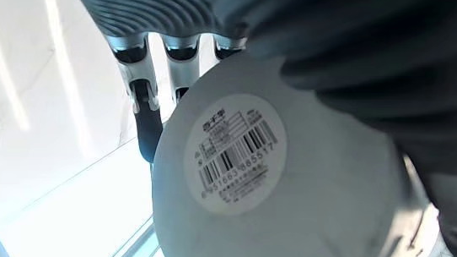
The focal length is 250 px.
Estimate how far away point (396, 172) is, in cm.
7.1
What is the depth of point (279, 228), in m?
0.09
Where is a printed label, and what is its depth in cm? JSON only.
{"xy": [236, 144], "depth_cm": 9.5}
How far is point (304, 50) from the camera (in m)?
0.06
